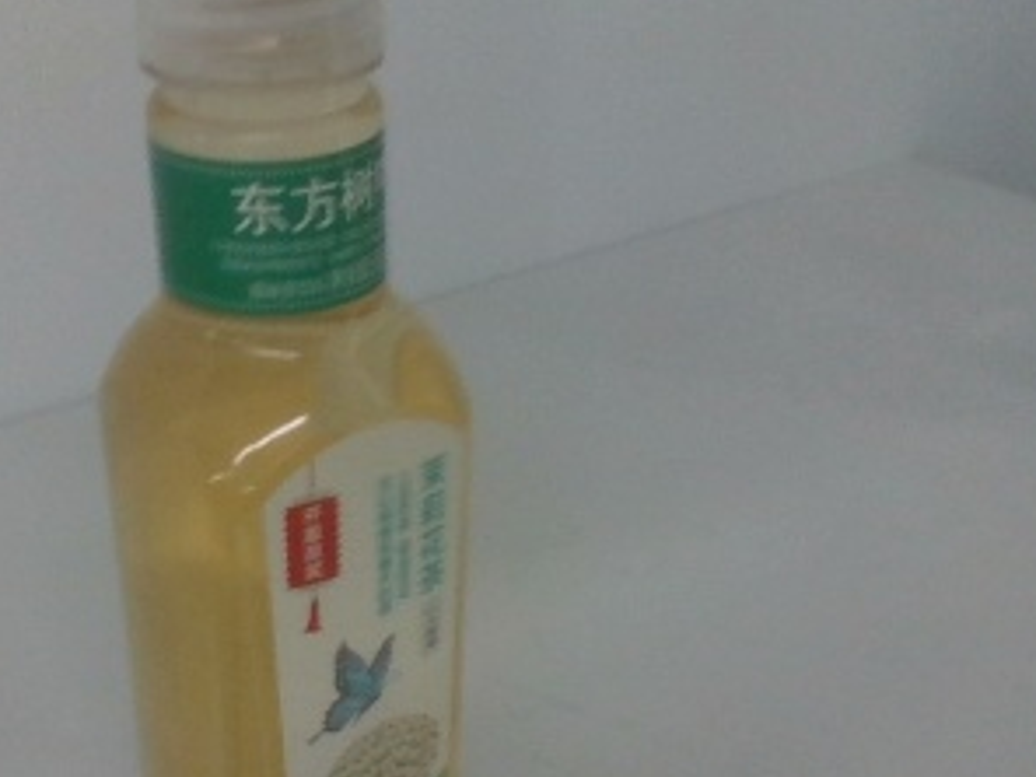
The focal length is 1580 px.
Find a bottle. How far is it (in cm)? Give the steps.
Pixel: (285, 477)
Edges: (106, 442), (470, 442)
Span in pixels = 470 - 106 = 364 px
True span ≈ 6.6 cm
Distance from the camera = focal length * true span / span in pixels = 1580 * 6.6 / 364 = 28.6 cm
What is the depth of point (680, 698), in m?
0.41
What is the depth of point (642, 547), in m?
0.47
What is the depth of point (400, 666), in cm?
30.7
